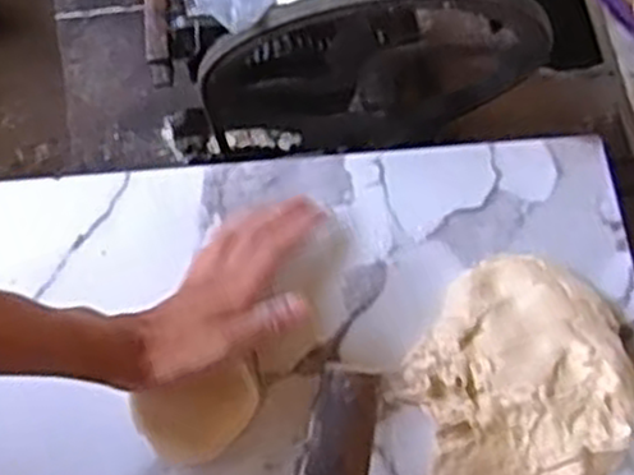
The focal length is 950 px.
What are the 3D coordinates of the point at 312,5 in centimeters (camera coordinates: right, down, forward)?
(-0.3, -14.7, 59.2)

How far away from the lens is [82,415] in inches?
24.44

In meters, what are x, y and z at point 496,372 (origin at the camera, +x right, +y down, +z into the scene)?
(0.116, 0.087, 0.643)

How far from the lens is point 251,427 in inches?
25.09

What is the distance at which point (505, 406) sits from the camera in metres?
0.638

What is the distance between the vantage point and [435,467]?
64.8 cm

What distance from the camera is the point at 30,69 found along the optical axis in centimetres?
151.7

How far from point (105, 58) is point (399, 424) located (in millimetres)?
488

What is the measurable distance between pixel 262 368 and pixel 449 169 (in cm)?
20.4

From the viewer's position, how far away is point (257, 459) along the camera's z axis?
2.078 ft

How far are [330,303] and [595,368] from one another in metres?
0.177

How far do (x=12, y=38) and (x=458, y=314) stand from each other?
43.49 inches

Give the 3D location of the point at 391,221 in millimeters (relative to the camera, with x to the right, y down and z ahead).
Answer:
(53, -13, 692)

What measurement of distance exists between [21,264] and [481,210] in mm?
331

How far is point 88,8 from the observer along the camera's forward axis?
913 millimetres

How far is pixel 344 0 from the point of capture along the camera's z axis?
58.9 centimetres

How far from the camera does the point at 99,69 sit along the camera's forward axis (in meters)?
0.909
